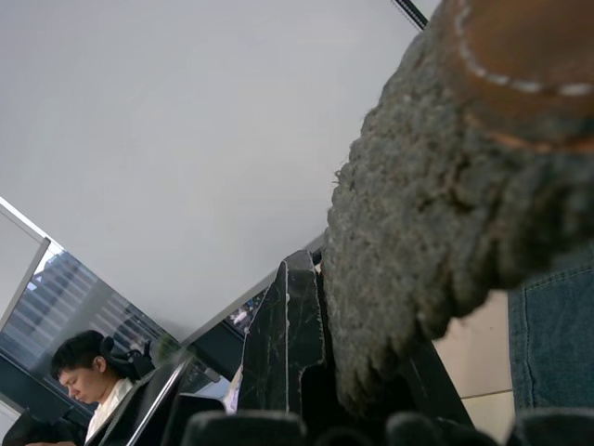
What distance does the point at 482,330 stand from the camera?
0.32 metres

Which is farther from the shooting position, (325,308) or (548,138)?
(325,308)

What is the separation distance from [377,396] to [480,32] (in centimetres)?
5.6

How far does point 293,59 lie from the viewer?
0.72 meters

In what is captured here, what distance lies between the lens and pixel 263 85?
0.77 meters

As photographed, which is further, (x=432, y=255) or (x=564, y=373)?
(x=564, y=373)

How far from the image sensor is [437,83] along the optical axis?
0.183 feet

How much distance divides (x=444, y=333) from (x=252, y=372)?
3.1 cm

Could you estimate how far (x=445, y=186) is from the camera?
0.05 metres

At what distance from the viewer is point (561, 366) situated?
237mm

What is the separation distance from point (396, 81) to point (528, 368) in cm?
26.7

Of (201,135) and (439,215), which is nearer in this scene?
(439,215)

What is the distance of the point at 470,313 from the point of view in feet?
0.16

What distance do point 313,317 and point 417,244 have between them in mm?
23

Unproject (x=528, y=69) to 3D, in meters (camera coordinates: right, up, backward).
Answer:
(0.028, 0.019, -0.044)

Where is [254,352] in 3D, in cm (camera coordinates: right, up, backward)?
(-0.8, -2.3, -6.3)

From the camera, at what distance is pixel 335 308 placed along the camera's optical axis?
65 mm
